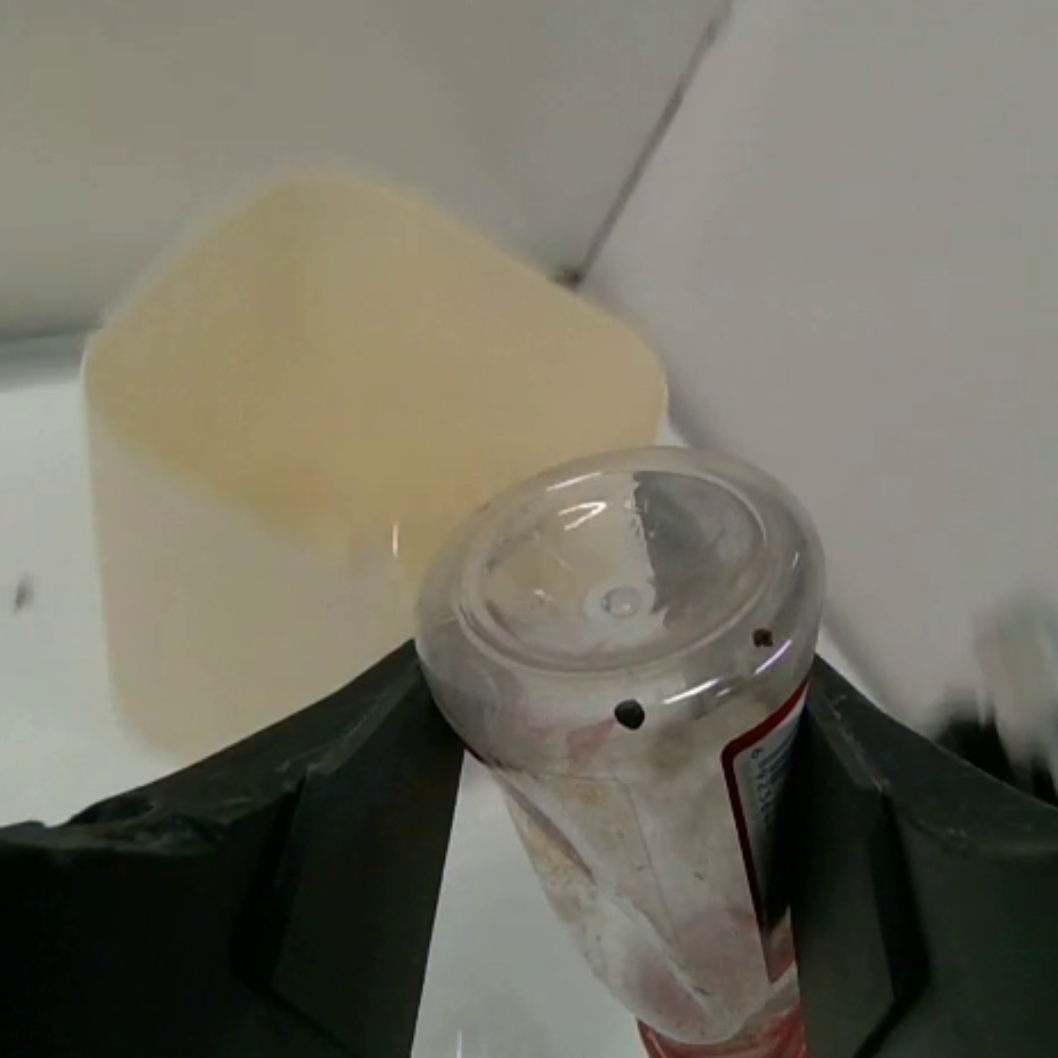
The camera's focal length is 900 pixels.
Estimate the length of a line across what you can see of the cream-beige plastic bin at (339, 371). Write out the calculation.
Real size ≈ 23.1 cm
Opposite edges: (104, 599), (517, 260)
Apparent size = √((517 - 104)² + (599 - 260)²) = 534 px
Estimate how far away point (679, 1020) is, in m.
0.153
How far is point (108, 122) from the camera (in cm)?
49.6
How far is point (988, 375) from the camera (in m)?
0.638
